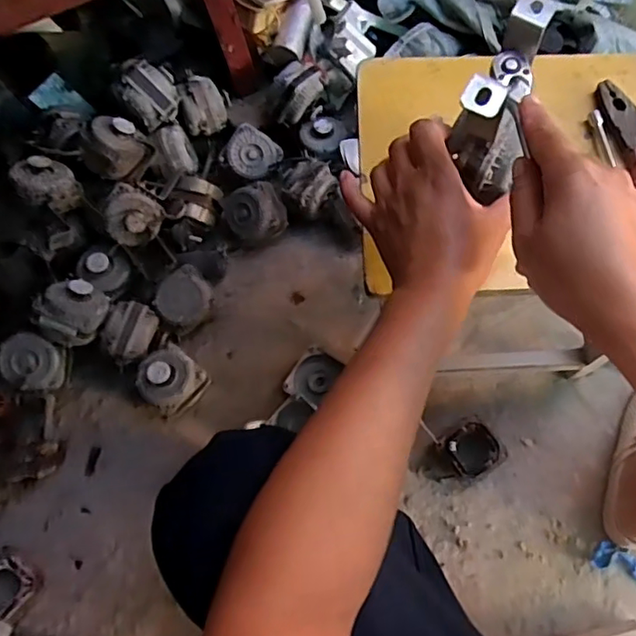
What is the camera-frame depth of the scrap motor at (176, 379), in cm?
83.6
